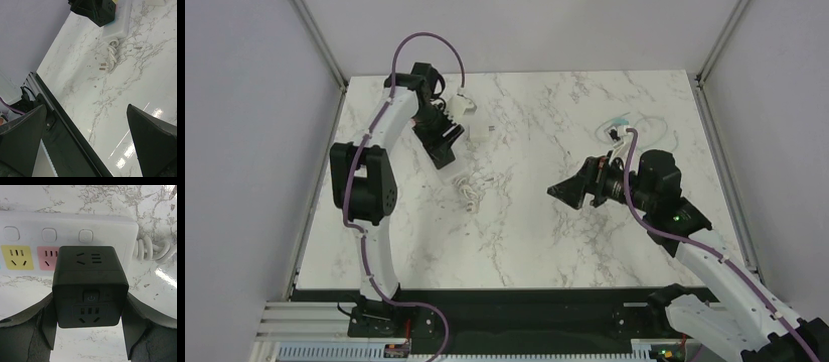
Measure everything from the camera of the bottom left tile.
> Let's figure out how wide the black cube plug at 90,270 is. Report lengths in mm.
57 mm wide.
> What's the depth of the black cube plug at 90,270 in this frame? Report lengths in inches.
Its depth is about 5 in.
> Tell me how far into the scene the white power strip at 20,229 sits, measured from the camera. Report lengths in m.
I'd say 0.16 m.
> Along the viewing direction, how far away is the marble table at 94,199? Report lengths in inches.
Somewhere near 7 in.
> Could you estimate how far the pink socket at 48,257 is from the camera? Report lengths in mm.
Approximately 180 mm.
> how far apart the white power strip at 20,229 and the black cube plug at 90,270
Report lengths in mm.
100 mm
